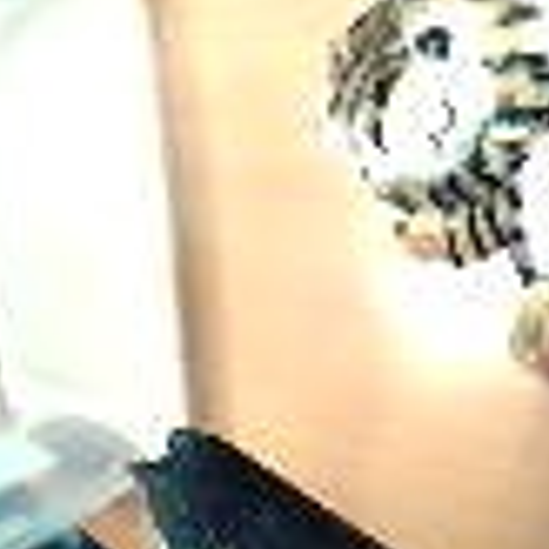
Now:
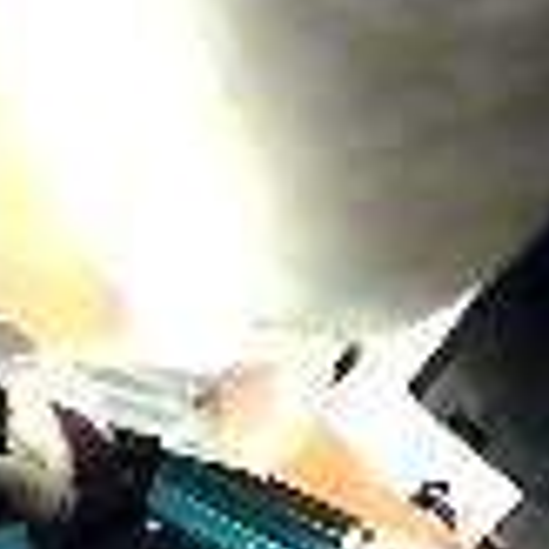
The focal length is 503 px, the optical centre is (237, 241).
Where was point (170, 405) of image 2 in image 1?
out of view
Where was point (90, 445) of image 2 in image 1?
hidden
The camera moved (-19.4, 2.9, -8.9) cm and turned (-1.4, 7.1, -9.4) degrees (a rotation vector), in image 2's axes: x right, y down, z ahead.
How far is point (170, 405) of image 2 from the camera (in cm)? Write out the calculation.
Match in image 1: out of view, so can't triangulate
Estimated depth ≈ 33.0 cm
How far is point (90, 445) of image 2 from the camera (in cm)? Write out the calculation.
Match in image 1: hidden, so can't triangulate
Estimated depth ≈ 121.3 cm
